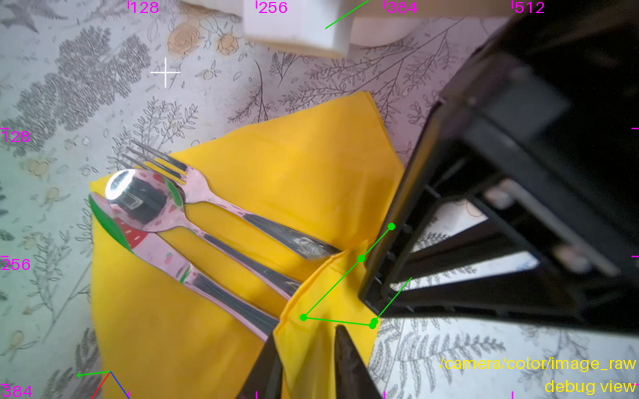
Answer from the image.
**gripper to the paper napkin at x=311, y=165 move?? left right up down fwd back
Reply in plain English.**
0.2 cm to the right, 4.6 cm up and 8.2 cm forward in the gripper frame.

